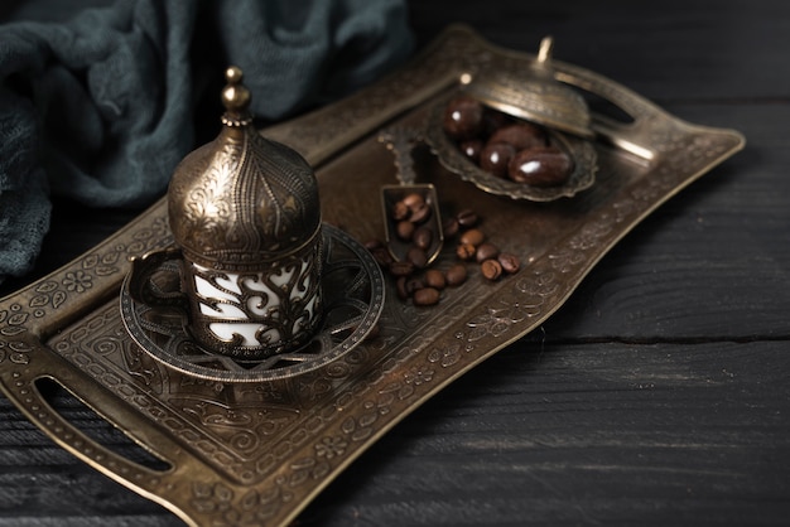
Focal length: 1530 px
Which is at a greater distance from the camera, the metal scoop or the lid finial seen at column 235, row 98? The metal scoop.
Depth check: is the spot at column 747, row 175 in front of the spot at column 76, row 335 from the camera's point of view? No.
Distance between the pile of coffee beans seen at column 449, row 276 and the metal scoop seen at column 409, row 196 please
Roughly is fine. Around 0.06 m.
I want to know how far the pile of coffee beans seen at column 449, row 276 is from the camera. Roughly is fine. Around 0.73 m.
